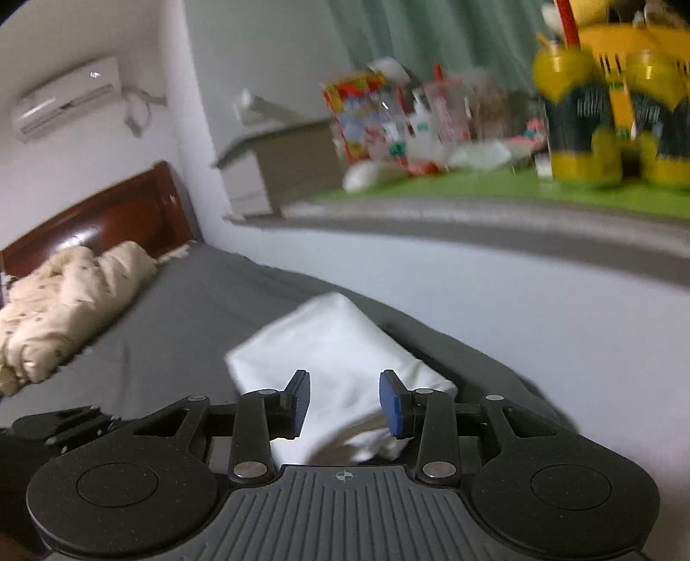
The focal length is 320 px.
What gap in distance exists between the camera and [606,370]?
20.4 centimetres

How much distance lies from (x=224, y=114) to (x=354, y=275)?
2.690 feet

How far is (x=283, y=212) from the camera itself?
577mm

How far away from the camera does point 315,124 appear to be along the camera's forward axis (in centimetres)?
57.7

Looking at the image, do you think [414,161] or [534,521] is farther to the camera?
[414,161]

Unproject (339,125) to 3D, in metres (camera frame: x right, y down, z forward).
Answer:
(-0.019, -0.508, 0.858)

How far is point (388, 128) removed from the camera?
73.3 cm

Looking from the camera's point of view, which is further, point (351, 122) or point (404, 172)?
point (351, 122)

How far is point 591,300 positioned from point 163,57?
2.21 metres

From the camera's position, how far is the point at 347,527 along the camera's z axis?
4.3 cm

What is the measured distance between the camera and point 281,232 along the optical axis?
695 millimetres

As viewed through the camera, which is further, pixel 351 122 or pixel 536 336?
pixel 351 122

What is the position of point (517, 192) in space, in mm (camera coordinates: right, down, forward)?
(139, -86, 225)

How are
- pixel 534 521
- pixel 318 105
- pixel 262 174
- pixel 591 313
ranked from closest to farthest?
pixel 534 521 → pixel 591 313 → pixel 262 174 → pixel 318 105

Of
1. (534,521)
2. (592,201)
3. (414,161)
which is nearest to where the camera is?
(534,521)

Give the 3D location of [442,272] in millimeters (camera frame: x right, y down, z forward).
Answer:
(107, -28, 346)

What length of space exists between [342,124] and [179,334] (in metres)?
0.71

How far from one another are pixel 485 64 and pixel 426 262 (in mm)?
743

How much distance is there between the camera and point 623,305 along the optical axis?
178 mm

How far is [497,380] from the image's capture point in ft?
0.86

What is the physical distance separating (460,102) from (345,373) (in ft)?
2.02

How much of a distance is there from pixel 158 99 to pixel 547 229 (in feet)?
7.61

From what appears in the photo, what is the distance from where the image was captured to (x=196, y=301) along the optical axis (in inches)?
28.25
